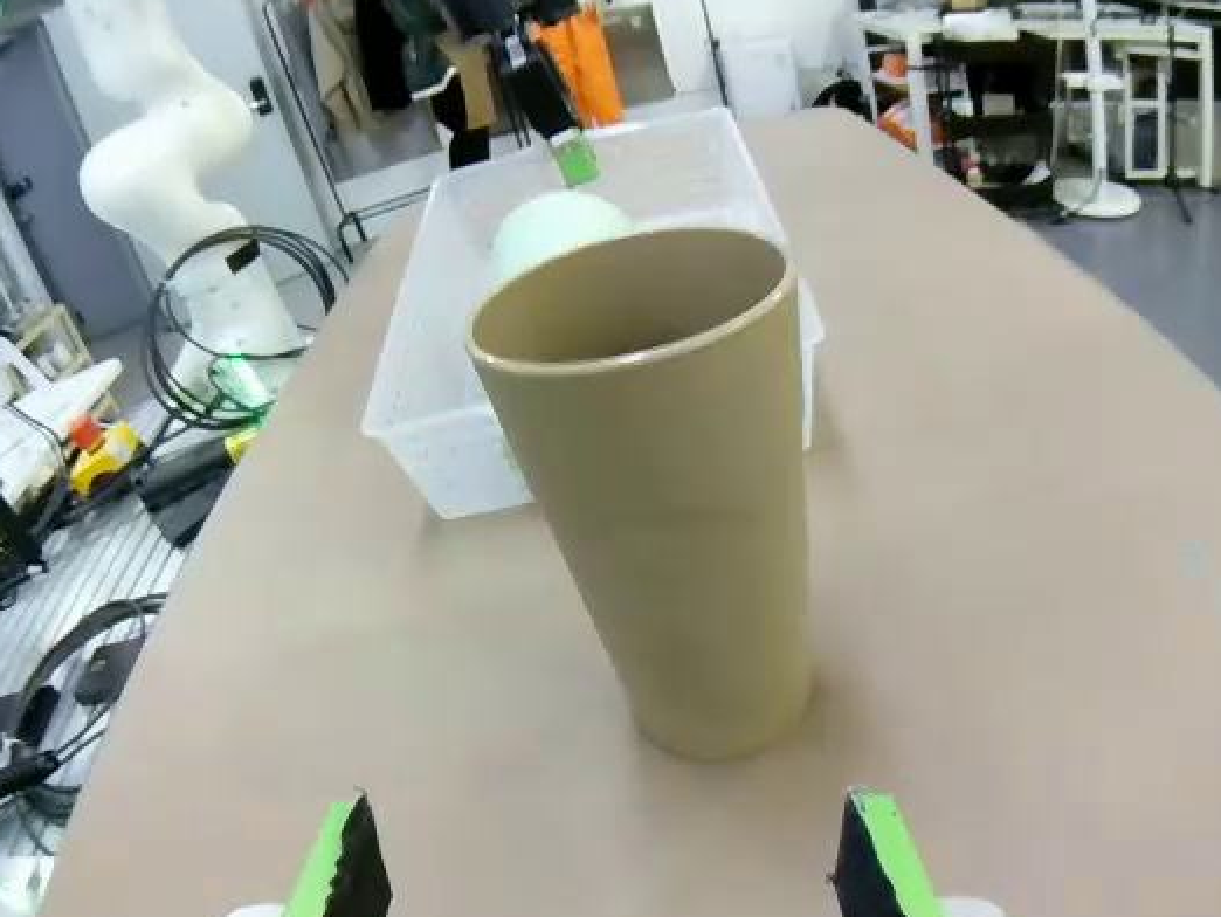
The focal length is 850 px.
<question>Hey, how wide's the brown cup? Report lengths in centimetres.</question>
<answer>7.1 centimetres</answer>
